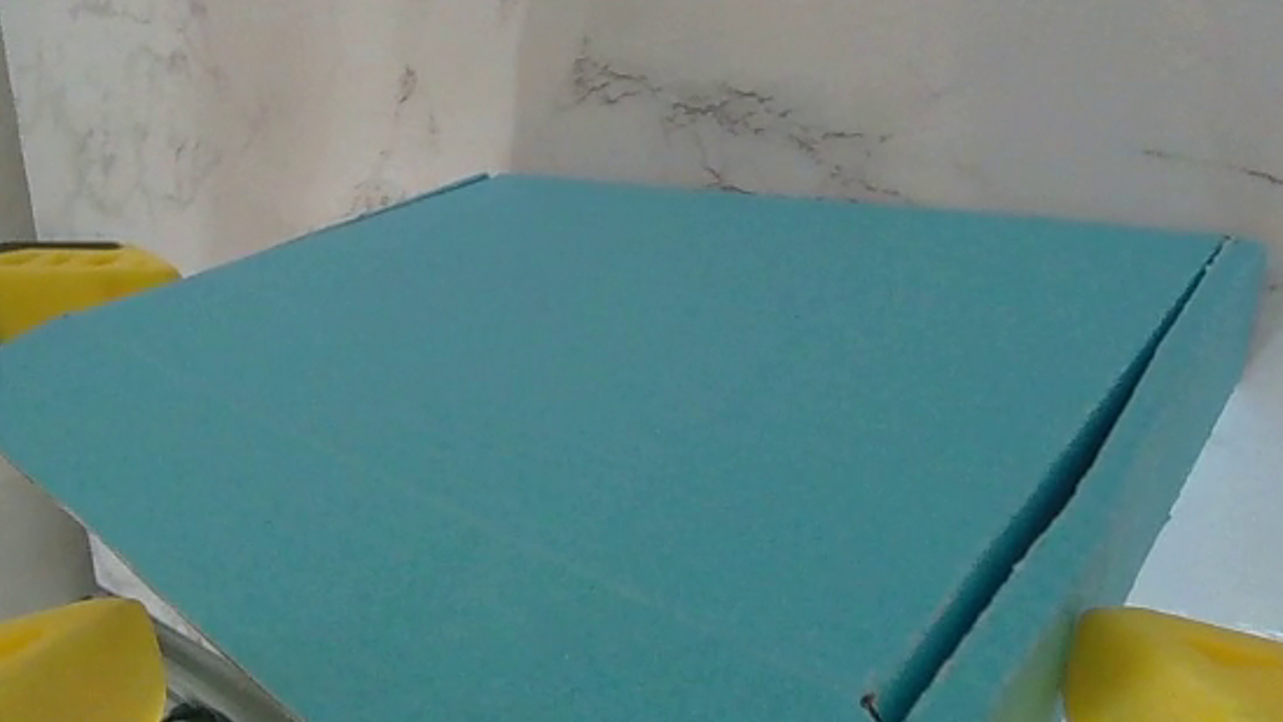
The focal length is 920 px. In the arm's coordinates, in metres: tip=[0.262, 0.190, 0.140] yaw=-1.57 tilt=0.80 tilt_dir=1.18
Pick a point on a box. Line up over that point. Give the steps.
Box: pixel (632, 454)
Going straight down, the gripper lands at: (613, 650)
Error right in the image ≈ -0.017 m (measured parallel to the ground, though from here the point appears right of the landing spot)
Error up in the image ≈ 0.012 m
Image right, in the arm's axes = (cos(yaw), sin(yaw)) = (cos(-1.57), sin(-1.57)) = (0.001, -1.000)
Image up, in the arm's axes = (-sin(yaw), cos(yaw)) = (1.000, 0.001)
Move = error right * image right + error up * image up = -0.017 * (0.001, -1.000) + 0.012 * (1.000, 0.001) = (0.012, 0.017) m
Goal = tip + move = (0.262, 0.190) + (0.012, 0.017) = (0.274, 0.207) m
Length of the move = sqrt(0.012^2 + 0.017^2) = 0.021 m
Lined up before the move (within 0.02 m)? 0.021 >= 0.02, so no
